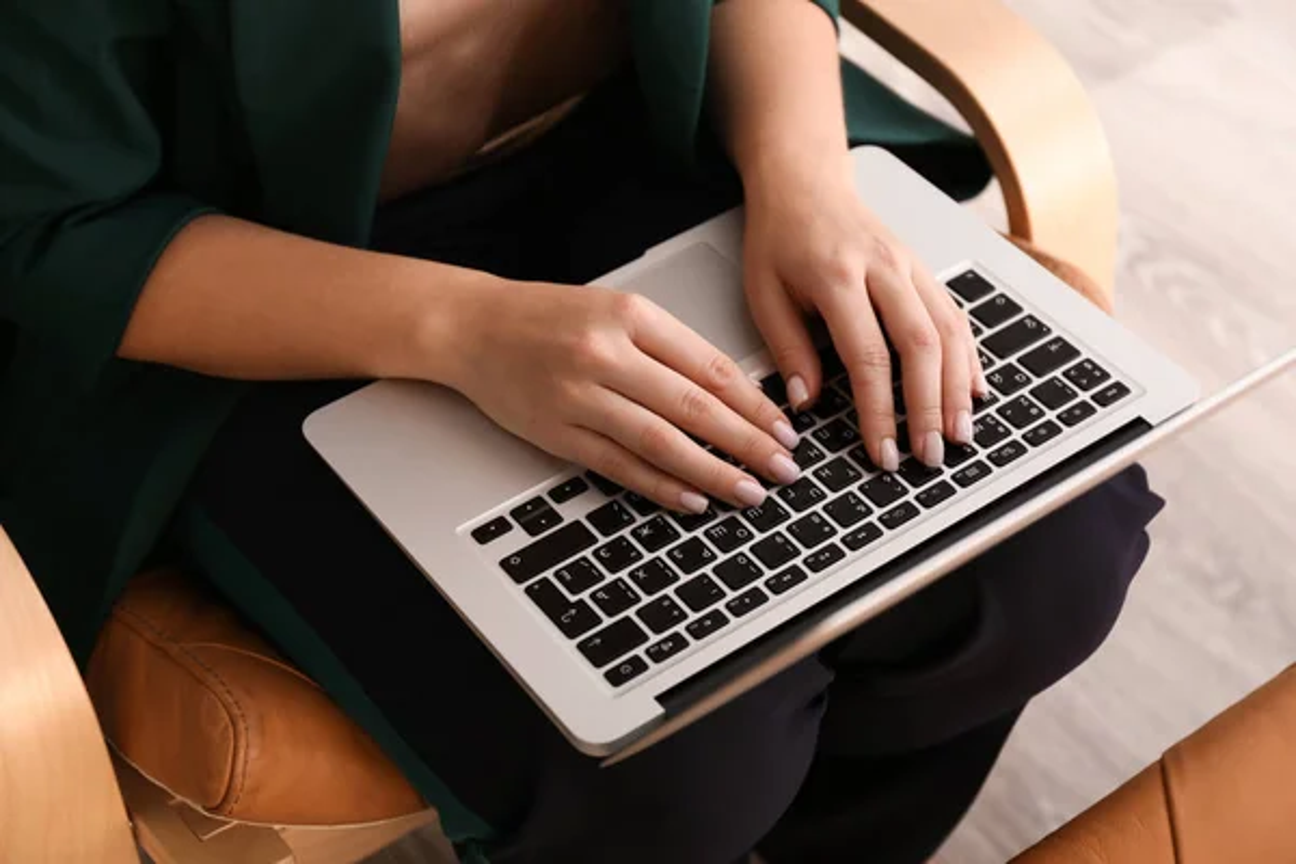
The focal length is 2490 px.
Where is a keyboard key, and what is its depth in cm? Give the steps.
Location: (547, 551)
Edge pixels: (504, 571), (592, 532)
Size in the image = √((592 − 504)² + (571 − 532)²) = 96 px
Real size ≈ 3.9 cm
Depth = focal length × real size / size in the image = 2490 × 3.9 / 96 = 101.2 cm
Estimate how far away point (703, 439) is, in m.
1.021
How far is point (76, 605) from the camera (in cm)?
110.5
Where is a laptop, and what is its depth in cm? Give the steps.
Location: (789, 556)
Edge pixels: (435, 582), (1247, 383)
Size in the image = √((1247 − 435)² + (582 − 383)²) = 836 px
Real size ≈ 33.9 cm
Depth = focal length × real size / size in the image = 2490 × 33.9 / 836 = 101.0 cm
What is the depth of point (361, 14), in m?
1.044
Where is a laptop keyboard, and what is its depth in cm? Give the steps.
Location: (800, 523)
Edge pixels: (541, 608), (1104, 368)
Size in the image = √((1104 − 541)² + (608 − 368)²) = 612 px
Real size ≈ 24.8 cm
Depth = focal length × real size / size in the image = 2490 × 24.8 / 612 = 100.9 cm
